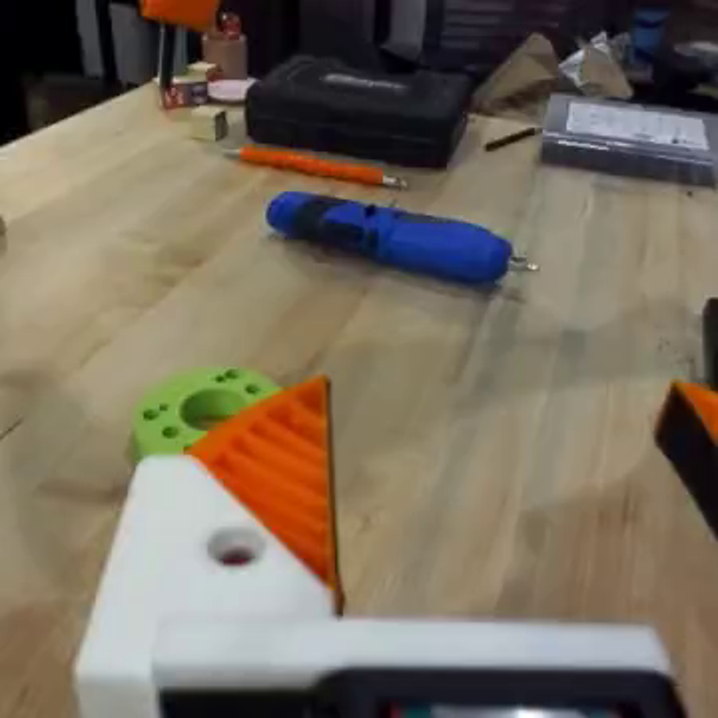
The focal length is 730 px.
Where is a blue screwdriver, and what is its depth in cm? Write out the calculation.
Position in the image: (383, 228)
Opposite edges: (269, 205), (524, 269)
Size in the image = sqrt((524 - 269)**2 + (269 - 205)**2) = 263 px
True size ~ 22.0 cm
Depth = focal length * true size / size in the image = 730 * 22.0 / 263 = 61.1 cm
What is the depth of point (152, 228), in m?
0.63
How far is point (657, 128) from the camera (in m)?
0.83
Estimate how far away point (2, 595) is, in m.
0.33
